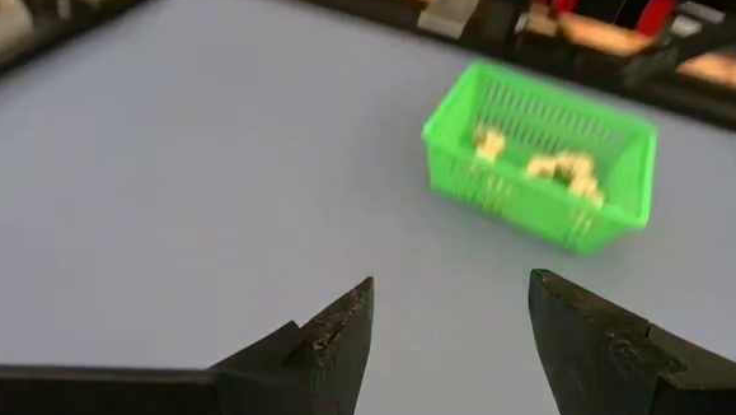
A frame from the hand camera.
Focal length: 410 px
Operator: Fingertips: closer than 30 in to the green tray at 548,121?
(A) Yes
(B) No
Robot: (A) Yes
